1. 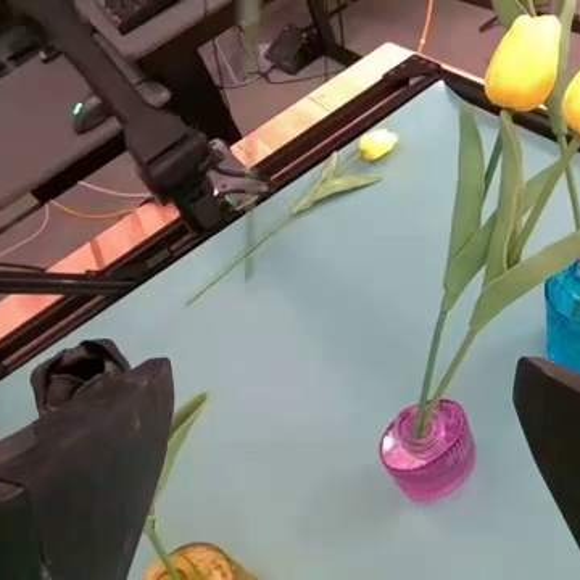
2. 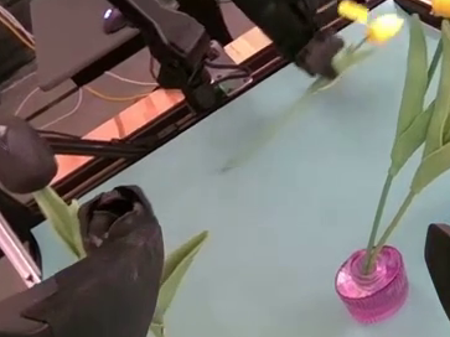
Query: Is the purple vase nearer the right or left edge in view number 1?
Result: Right.
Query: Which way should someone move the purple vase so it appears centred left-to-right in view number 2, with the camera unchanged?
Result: Left.
